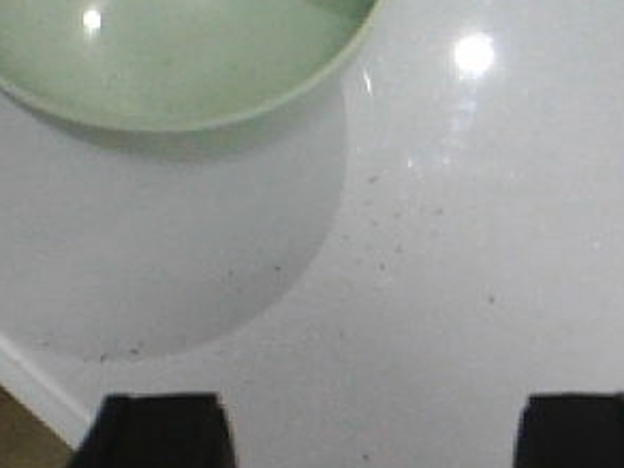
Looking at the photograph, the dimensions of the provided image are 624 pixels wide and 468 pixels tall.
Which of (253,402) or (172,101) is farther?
(172,101)

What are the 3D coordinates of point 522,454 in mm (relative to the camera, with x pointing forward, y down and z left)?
(107, 22, -21)

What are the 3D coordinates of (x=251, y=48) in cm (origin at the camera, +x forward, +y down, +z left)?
(34.0, -6.0, 2.0)

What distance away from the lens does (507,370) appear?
311 millimetres

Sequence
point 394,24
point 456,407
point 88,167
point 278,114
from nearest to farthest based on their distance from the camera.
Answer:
point 278,114, point 456,407, point 88,167, point 394,24

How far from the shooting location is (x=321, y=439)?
30.2 cm

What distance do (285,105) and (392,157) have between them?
6.6 centimetres

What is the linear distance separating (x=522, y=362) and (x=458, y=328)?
0.070ft

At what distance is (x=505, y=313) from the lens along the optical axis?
31.8cm

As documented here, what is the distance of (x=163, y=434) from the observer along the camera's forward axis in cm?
10.3

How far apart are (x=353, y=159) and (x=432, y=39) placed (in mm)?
53

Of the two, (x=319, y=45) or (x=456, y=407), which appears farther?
(x=319, y=45)

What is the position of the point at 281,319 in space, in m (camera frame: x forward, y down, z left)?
(0.315, 0.025, 0.009)

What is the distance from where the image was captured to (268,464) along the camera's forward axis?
0.299 metres

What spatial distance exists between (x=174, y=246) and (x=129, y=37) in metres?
0.072

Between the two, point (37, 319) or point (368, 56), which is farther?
point (368, 56)

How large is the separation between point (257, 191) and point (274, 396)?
0.065 meters

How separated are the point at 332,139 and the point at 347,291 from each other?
5.1 centimetres

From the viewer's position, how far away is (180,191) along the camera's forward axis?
0.329 meters

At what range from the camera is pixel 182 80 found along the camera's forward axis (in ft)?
1.105

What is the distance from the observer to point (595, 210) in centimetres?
33.1

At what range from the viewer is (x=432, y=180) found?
33.3cm

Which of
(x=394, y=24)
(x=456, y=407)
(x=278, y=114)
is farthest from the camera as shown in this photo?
(x=394, y=24)
